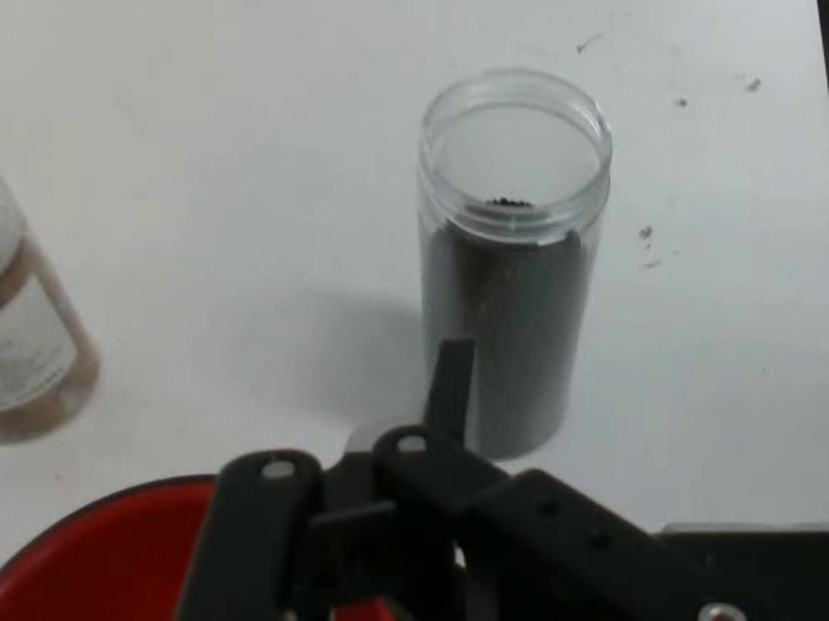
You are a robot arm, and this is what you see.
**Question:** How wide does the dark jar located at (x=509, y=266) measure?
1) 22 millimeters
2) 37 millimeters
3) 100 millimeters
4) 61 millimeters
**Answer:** 4

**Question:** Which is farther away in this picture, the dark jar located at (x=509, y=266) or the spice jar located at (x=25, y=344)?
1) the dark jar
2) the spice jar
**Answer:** 2

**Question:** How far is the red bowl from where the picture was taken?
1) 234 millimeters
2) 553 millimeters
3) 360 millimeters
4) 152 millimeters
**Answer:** 3

